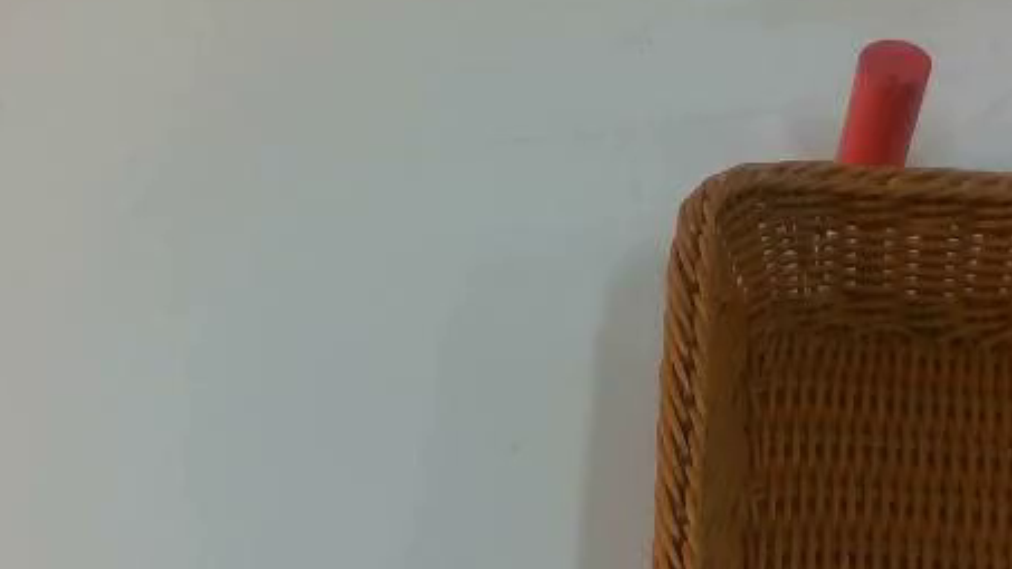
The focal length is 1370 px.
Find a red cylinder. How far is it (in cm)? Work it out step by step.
Pixel: (894, 68)
Edge pixels: (852, 97), (920, 111)
Size in the image = sqrt((920 - 852)^2 + (111 - 97)^2) = 69 px
Actual size ≈ 2.9 cm
Depth = focal length * actual size / size in the image = 1370 * 2.9 / 69 = 57.6 cm
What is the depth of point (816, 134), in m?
0.650
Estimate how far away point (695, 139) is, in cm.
65.4
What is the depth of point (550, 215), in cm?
62.2
